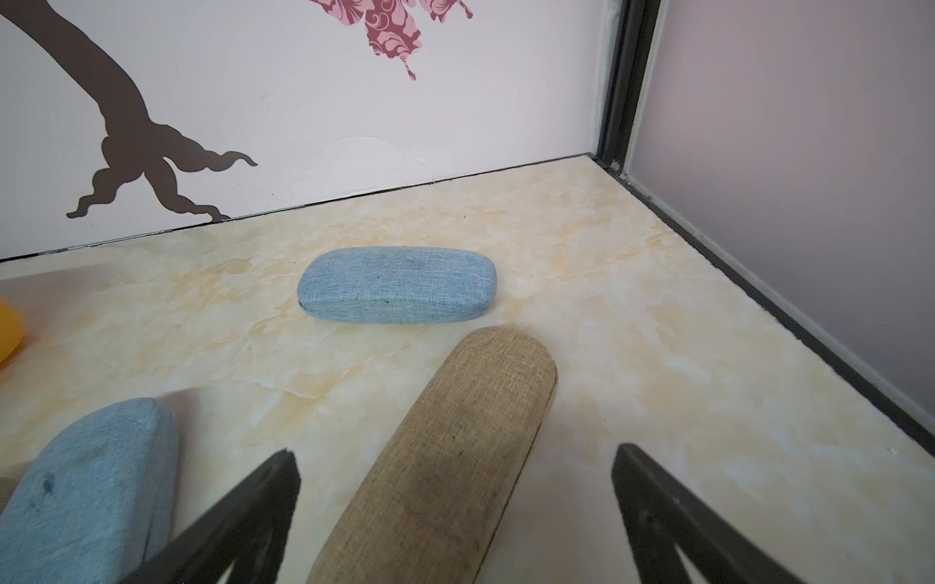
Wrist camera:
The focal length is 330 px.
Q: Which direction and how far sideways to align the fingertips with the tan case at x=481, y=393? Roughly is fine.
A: 1 cm to the right
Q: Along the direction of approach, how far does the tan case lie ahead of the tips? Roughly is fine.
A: 7 cm
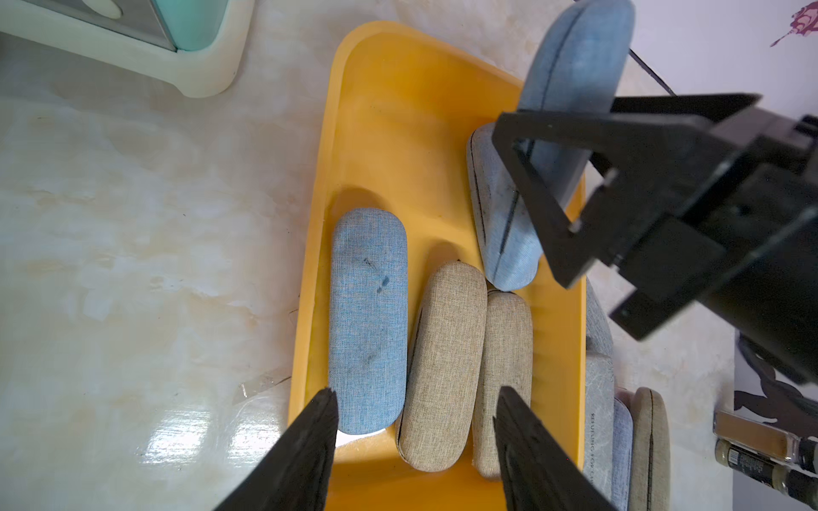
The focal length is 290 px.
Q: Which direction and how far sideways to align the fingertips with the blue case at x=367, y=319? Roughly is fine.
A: 3 cm to the left
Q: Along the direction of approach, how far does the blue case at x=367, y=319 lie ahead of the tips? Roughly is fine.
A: 10 cm
